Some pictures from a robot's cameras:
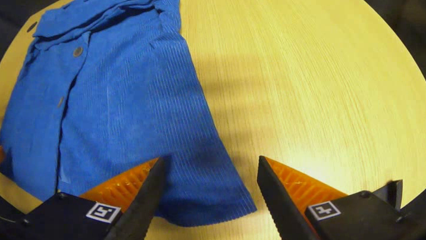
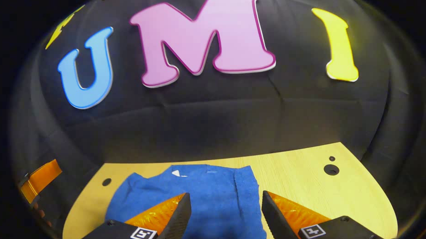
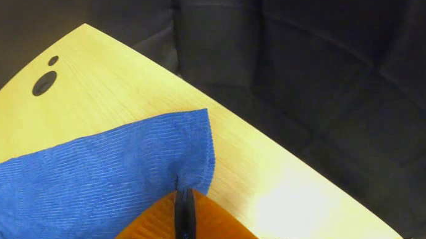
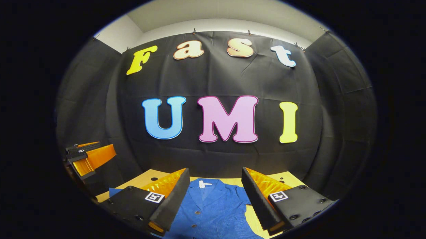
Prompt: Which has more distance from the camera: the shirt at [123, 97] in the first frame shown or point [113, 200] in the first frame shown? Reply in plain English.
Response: That's the shirt at [123, 97] in the first frame shown.

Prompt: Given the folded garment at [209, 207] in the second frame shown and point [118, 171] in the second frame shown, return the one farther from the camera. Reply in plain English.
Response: It would be point [118, 171] in the second frame shown.

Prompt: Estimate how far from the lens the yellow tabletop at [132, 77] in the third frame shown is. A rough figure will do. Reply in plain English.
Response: Maybe 24 centimetres.

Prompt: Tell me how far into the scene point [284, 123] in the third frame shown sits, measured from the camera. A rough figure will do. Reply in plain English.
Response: I'd say 71 centimetres.

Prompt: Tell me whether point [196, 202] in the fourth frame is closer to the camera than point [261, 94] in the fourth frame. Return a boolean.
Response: True

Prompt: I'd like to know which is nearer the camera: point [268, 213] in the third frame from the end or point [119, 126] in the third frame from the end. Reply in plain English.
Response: The closer one is point [268, 213] in the third frame from the end.

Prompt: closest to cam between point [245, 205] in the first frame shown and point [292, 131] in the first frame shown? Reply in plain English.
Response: That's point [245, 205] in the first frame shown.

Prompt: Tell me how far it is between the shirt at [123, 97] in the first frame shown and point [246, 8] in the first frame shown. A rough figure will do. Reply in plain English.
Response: About 27 centimetres.

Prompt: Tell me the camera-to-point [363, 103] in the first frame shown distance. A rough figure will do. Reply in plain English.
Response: About 21 centimetres from the camera.

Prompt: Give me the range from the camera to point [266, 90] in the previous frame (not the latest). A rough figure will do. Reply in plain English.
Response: Looks like 65 centimetres.

